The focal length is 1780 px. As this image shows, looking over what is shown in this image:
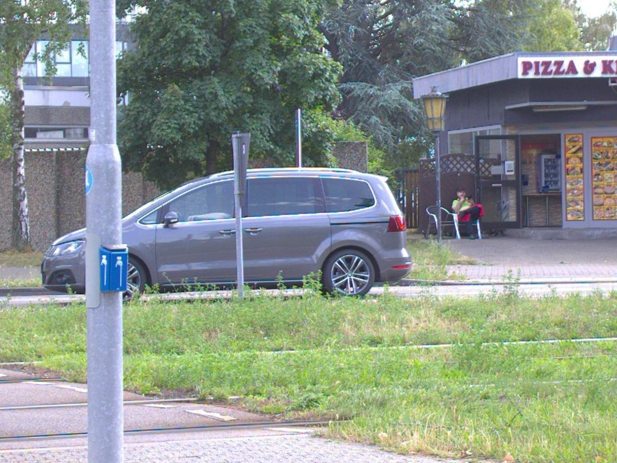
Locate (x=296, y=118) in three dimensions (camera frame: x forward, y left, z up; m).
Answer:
(34.09, 0.23, 2.14)

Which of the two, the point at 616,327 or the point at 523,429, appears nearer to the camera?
the point at 523,429

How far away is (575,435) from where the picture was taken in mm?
9321

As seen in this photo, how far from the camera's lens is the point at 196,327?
54.6ft

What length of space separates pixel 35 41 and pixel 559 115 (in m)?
11.7

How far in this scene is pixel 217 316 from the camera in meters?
17.0

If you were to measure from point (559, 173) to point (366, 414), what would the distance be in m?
31.4

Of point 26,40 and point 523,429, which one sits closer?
point 523,429

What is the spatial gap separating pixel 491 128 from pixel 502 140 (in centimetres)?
318

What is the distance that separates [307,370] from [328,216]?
10.1 meters

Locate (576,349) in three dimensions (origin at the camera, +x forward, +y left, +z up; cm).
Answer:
(1514, -228, -100)

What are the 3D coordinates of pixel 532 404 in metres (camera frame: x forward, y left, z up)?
(10.35, -1.30, -1.00)

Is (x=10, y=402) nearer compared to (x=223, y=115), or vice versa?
(x=10, y=402)

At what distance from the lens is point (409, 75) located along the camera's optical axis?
2461 inches

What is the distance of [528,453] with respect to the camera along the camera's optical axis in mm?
8964

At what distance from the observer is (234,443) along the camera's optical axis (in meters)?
9.99

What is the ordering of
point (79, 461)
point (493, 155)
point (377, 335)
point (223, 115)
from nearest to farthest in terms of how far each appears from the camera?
point (79, 461) → point (377, 335) → point (223, 115) → point (493, 155)

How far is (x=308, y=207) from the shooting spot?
22.8m

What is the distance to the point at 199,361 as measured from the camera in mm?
14439

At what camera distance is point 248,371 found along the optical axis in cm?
1308

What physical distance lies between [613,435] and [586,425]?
50 centimetres

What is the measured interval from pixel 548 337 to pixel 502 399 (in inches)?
185

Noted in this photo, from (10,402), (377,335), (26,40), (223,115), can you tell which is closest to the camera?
(10,402)
